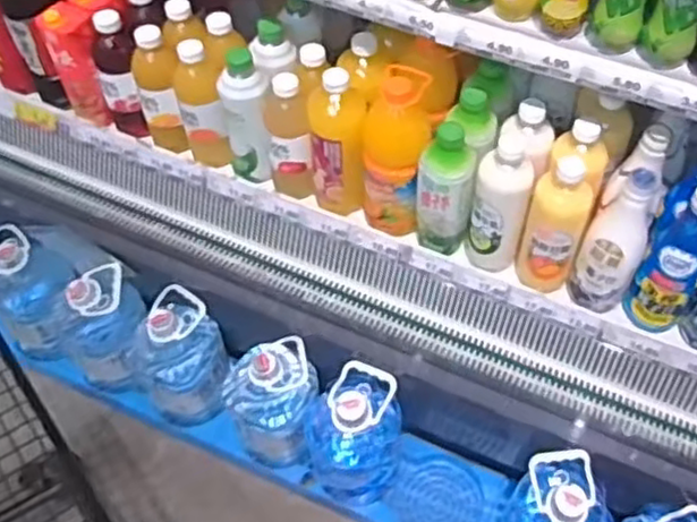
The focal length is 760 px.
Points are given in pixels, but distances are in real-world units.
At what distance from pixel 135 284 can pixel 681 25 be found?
1.000 m

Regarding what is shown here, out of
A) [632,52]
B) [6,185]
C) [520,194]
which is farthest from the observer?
[6,185]

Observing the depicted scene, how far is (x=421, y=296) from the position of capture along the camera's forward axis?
128.6cm

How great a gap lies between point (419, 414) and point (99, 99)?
80.3 cm

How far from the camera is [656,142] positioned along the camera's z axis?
3.309 feet

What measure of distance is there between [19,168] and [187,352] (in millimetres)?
486

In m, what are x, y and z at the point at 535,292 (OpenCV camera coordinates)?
(0.305, 0.051, 1.213)

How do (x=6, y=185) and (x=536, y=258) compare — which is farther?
(x=6, y=185)

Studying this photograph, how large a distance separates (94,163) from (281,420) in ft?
1.952

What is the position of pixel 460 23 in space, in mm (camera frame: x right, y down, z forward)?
(153, -325, 997)

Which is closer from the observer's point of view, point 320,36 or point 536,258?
point 536,258

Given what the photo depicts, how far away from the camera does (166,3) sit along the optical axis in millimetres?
1281

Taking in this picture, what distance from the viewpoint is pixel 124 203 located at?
4.835 feet

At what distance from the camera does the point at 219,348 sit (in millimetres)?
1410

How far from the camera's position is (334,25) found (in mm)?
1318

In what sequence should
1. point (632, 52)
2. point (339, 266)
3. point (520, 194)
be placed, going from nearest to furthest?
point (632, 52)
point (520, 194)
point (339, 266)

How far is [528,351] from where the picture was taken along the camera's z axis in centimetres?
123.3

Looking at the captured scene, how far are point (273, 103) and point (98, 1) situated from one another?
38.2cm

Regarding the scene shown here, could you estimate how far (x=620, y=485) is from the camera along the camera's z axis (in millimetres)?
1198

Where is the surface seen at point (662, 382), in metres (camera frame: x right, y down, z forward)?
(0.491, 0.190, 1.152)

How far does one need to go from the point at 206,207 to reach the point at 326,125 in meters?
0.358

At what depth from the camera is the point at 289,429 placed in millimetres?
1354

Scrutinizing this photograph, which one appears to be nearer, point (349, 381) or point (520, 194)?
point (520, 194)
